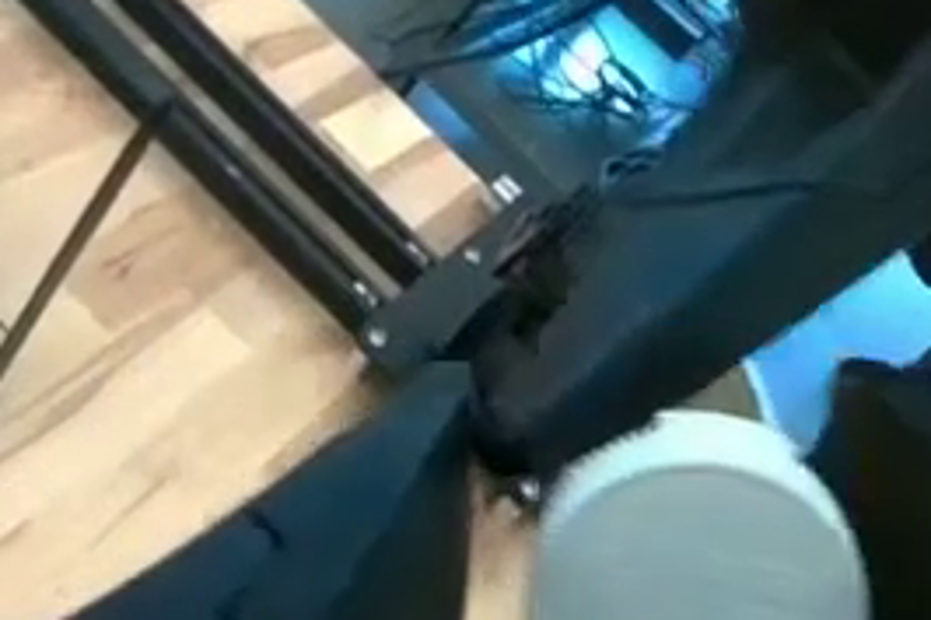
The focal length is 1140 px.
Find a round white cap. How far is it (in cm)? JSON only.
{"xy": [698, 604], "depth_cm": 8.6}
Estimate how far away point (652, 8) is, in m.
2.789
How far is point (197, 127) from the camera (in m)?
0.608
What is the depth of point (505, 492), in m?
0.576
